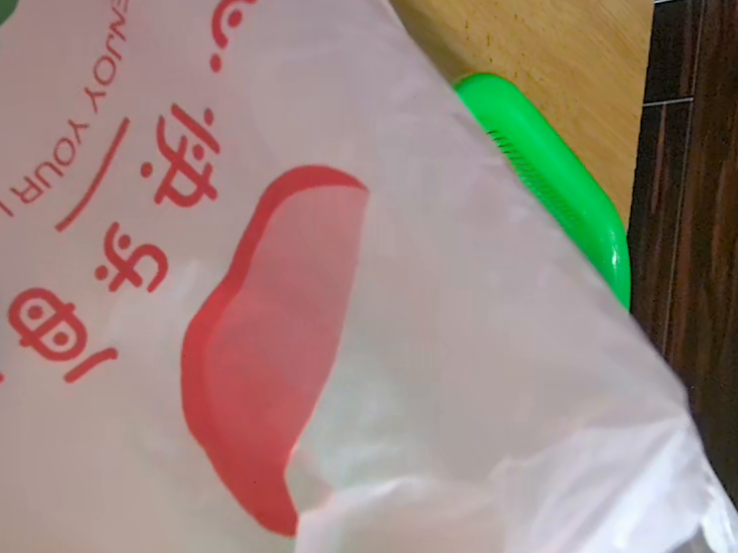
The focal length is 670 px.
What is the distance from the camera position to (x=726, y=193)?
765 mm

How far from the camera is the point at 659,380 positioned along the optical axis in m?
0.096

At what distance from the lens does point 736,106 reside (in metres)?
0.772

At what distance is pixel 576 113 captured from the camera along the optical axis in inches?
25.40

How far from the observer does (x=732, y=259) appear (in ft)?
2.458

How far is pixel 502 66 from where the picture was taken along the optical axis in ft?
1.767
